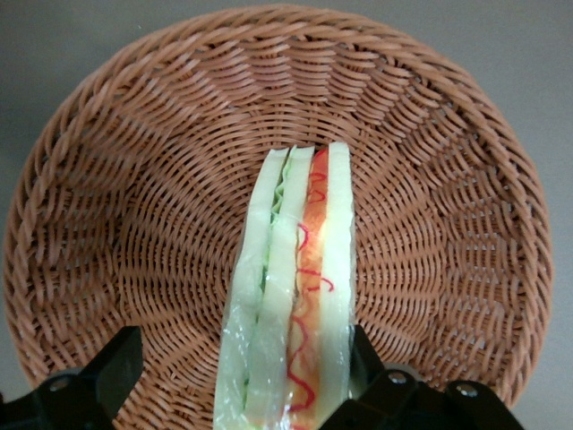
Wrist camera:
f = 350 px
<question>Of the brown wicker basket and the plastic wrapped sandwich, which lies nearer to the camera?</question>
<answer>The plastic wrapped sandwich</answer>
